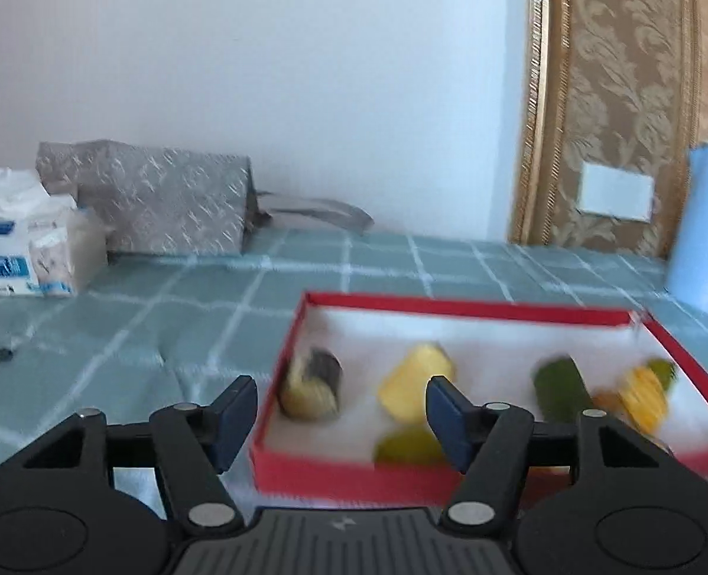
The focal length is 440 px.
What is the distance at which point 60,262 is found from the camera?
0.36 metres

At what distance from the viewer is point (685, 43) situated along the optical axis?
59.5cm

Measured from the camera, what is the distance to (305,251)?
552 mm

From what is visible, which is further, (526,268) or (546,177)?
(546,177)

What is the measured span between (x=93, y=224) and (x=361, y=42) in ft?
1.79

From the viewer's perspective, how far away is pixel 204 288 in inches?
16.77

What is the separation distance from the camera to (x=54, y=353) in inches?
11.31

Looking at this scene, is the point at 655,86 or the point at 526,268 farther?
the point at 655,86

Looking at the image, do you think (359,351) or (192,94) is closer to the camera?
(359,351)

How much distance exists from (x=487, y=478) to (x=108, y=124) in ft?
2.93

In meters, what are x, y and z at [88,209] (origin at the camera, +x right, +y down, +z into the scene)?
(-0.283, -0.083, 0.407)

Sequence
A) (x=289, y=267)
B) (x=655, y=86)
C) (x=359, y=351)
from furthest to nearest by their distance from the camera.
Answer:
(x=655, y=86), (x=289, y=267), (x=359, y=351)

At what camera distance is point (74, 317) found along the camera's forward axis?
34.3 centimetres

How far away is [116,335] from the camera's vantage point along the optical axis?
1.067ft

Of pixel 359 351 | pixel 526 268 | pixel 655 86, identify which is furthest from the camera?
pixel 655 86

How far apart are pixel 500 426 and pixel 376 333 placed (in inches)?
10.57

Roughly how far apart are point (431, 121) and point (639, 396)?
629 mm

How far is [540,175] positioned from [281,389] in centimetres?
62.0

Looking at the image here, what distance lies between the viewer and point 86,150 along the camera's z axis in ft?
1.49

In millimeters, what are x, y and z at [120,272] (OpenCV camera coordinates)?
(-261, -16, 447)

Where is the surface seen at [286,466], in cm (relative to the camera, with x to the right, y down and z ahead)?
(-3.1, 8.2, 19.0)

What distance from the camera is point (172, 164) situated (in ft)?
1.54

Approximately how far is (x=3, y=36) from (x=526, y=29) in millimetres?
1074
